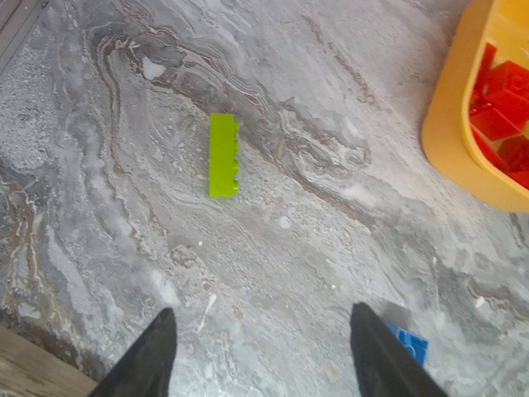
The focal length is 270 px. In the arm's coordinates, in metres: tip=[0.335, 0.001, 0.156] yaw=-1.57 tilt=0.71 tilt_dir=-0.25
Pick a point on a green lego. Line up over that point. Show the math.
Green lego: at (224, 129)
Going straight down, the gripper lands at: (230, 262)
Error right in the picture ≈ -0.010 m
Error up in the picture ≈ 0.101 m
Picture right, in the arm's axes = (cos(yaw), sin(yaw)) = (cos(-1.57), sin(-1.57)) = (0.001, -1.000)
Picture up, in the arm's axes = (-sin(yaw), cos(yaw)) = (1.000, 0.001)
Move = error right × picture right + error up × picture up = -0.010 × (0.001, -1.000) + 0.101 × (1.000, 0.001) = (0.101, 0.010) m
New position = tip + move = (0.335, 0.001) + (0.101, 0.010) = (0.436, 0.011) m
Distance to move = √(0.101² + 0.010²) = 0.101 m
Lined up before the move (within 0.02 m)? 0.101 ≥ 0.02, so no
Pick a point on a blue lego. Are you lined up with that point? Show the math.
Blue lego: at (416, 341)
Going straight down, the gripper lands at: (230, 262)
Error right in the picture ≈ 0.158 m
Error up in the picture ≈ -0.062 m
Picture right, in the arm's axes = (cos(yaw), sin(yaw)) = (cos(-1.57), sin(-1.57)) = (0.001, -1.000)
Picture up, in the arm's axes = (-sin(yaw), cos(yaw)) = (1.000, 0.001)
Move = error right × picture right + error up × picture up = 0.158 × (0.001, -1.000) + (-0.062) × (1.000, 0.001) = (-0.062, -0.158) m
New position = tip + move = (0.335, 0.001) + (-0.062, -0.158) = (0.273, -0.157) m
Distance to move = √((-0.062)² + (-0.158)²) = 0.170 m
Lined up (within 0.02 m)? 0.170 ≥ 0.02, so no
